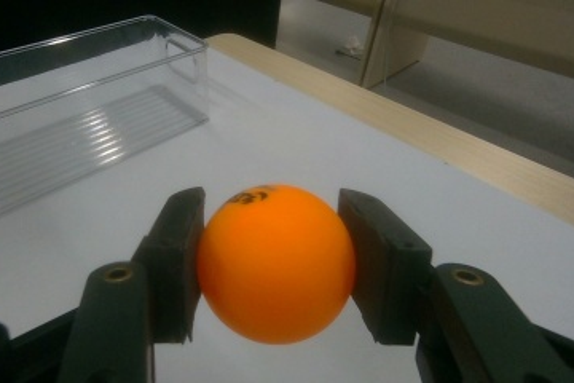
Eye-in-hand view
the orange ball grip opening	3 cm
camera depth of the orange ball	7 cm
